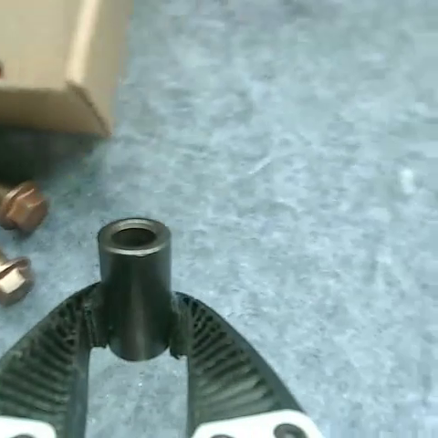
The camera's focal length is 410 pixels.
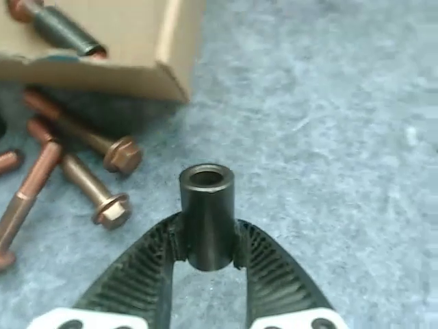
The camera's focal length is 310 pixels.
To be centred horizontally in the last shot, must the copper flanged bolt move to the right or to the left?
Right.

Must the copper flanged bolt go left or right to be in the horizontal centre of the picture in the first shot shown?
Right.

